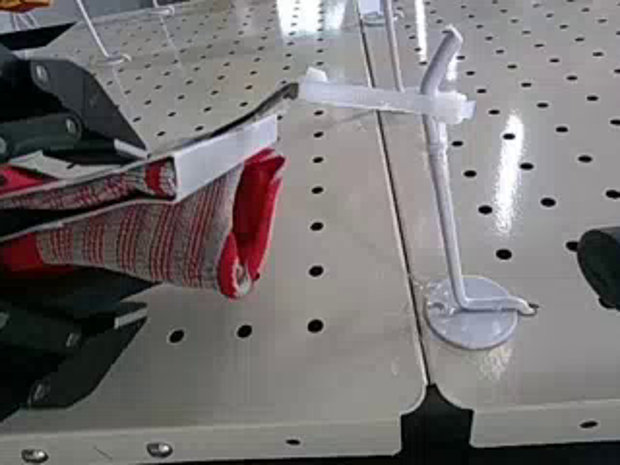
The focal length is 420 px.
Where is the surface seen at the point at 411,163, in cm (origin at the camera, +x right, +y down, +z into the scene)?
(5.8, -3.9, 23.6)

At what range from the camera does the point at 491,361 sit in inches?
5.80

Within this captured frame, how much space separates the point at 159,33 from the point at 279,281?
1.515 ft

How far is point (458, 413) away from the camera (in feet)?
0.458

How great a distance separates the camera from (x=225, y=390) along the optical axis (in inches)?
6.20

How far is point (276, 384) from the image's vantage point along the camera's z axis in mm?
156

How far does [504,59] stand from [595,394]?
0.869 feet

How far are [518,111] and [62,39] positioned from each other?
23.48 inches

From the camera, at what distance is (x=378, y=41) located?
15.26 inches

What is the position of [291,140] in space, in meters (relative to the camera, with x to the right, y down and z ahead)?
(-0.012, -0.060, 0.276)

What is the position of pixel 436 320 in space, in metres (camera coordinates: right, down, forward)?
(0.049, 0.034, 0.160)

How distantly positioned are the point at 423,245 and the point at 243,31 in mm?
387

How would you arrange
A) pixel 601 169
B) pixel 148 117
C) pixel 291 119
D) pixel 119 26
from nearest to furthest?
1. pixel 601 169
2. pixel 291 119
3. pixel 148 117
4. pixel 119 26

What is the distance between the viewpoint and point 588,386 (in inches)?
5.34

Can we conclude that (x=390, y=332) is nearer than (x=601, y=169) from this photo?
Yes

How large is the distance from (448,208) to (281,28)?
405 millimetres

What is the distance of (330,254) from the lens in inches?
7.77

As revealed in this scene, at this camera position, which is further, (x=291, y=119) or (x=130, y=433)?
(x=291, y=119)

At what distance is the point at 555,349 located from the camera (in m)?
0.146

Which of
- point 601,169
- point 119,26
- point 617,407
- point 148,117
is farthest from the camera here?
point 119,26

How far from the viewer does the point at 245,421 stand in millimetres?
148

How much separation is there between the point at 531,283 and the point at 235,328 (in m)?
0.123

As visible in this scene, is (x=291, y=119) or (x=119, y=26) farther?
(x=119, y=26)
